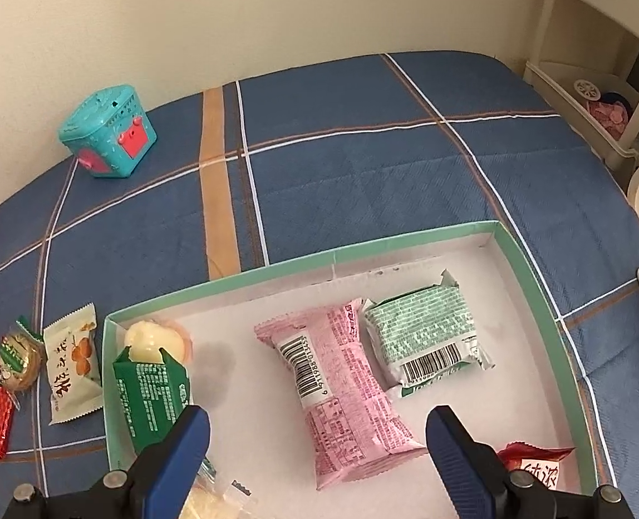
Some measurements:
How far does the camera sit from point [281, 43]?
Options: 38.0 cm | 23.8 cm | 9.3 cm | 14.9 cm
38.0 cm
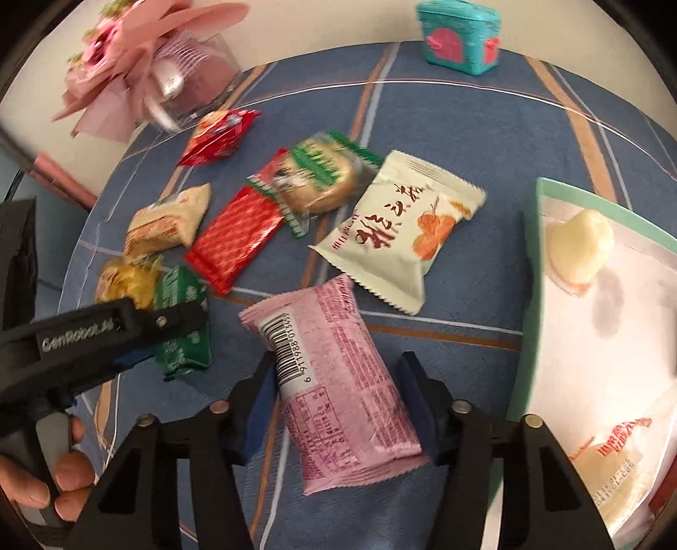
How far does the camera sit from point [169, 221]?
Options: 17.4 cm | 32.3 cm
17.4 cm
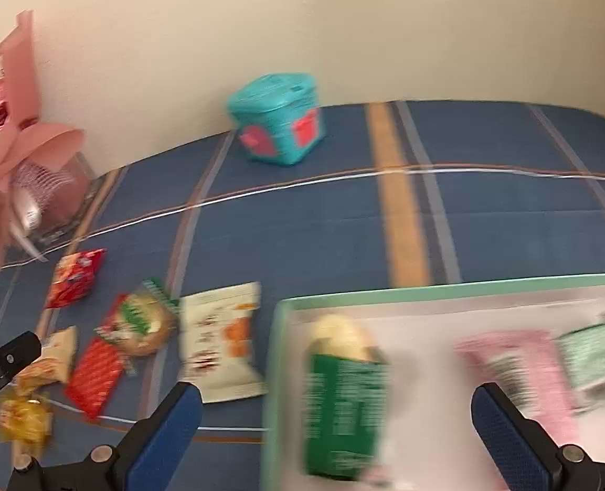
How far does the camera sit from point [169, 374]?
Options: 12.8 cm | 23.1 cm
23.1 cm
